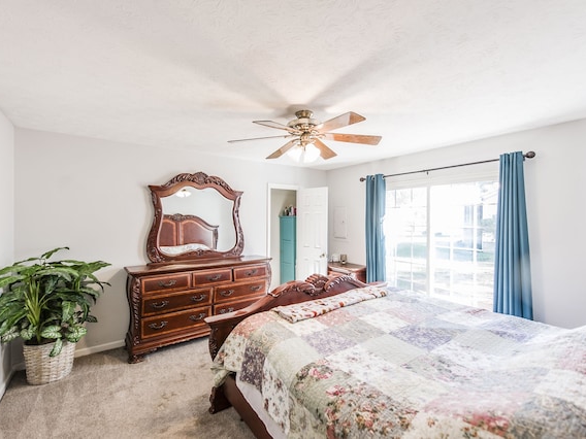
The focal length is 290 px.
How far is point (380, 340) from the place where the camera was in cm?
178

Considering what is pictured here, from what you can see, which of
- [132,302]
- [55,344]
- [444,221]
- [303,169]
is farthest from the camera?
[303,169]

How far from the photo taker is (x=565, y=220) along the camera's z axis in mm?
2677

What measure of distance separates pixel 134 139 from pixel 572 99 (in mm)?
4118

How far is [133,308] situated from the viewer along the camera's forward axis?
3044 mm

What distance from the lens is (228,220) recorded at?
13.8 feet

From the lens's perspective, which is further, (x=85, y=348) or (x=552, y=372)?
(x=85, y=348)

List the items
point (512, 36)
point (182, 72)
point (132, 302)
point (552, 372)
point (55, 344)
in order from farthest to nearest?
point (132, 302) → point (55, 344) → point (182, 72) → point (512, 36) → point (552, 372)

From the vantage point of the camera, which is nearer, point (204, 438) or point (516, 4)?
point (516, 4)

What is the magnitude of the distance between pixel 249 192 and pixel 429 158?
8.50ft

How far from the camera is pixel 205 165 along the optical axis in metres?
4.01

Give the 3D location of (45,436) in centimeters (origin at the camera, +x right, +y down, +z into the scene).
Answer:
(-168, 148, 202)

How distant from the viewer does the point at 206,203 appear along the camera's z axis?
4002mm

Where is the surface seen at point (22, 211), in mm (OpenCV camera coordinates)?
(-2694, -75, 2957)

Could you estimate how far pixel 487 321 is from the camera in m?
2.07

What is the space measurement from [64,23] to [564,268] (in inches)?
162

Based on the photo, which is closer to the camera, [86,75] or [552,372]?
[552,372]

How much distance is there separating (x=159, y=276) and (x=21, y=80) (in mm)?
1983

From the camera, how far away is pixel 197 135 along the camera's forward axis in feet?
10.3

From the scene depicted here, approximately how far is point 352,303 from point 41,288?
9.13ft

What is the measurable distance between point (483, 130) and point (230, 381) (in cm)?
331

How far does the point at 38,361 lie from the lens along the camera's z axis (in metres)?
2.60

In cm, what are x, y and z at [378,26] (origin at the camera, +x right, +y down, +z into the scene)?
(40, -91, 134)
